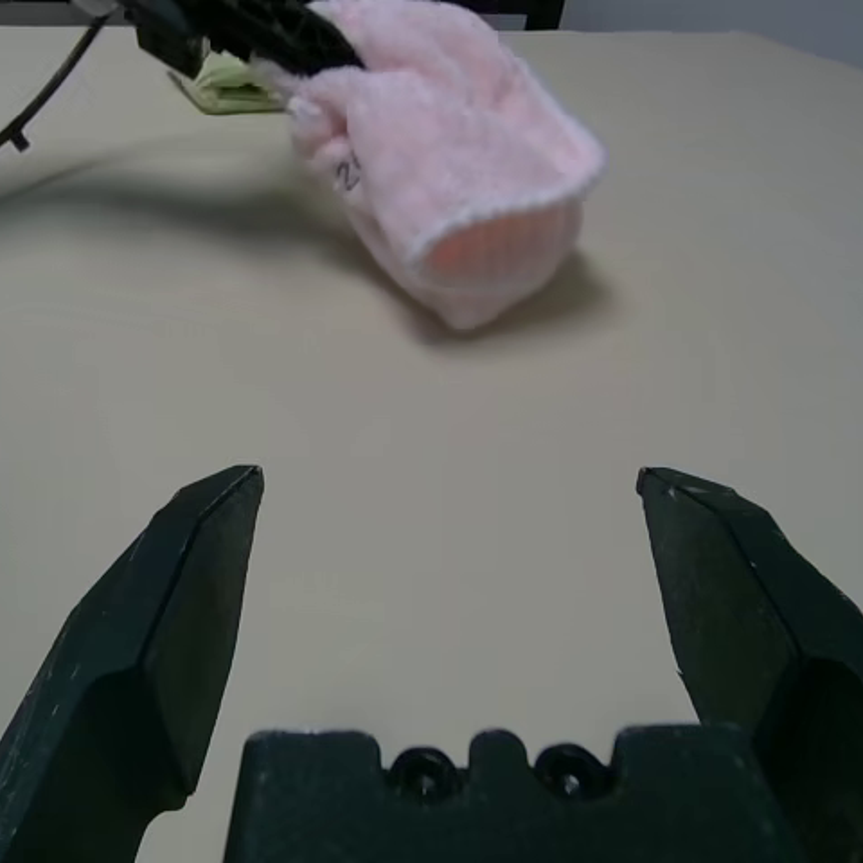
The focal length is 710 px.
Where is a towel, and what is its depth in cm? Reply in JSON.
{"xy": [455, 162], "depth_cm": 28.8}
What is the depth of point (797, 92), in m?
0.803
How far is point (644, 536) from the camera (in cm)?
23.2
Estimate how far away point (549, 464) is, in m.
0.253
